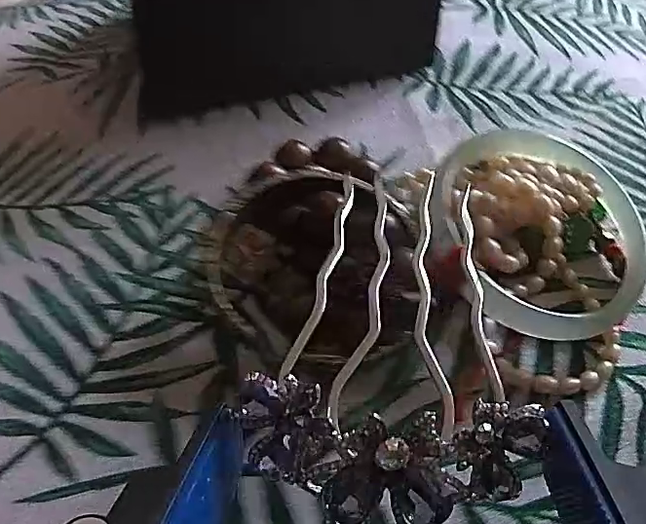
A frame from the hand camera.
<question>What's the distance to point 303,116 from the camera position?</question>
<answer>Approx. 23.3 centimeters.</answer>
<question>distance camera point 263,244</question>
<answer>Approx. 17.0 centimeters.</answer>
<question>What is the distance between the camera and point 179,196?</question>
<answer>Approx. 20.1 centimeters.</answer>
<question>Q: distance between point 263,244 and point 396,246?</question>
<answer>Approx. 3.9 centimeters.</answer>
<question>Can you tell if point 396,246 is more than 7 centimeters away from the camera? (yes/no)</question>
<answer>Yes.</answer>
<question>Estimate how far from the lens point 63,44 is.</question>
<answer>Approx. 28.7 centimeters.</answer>
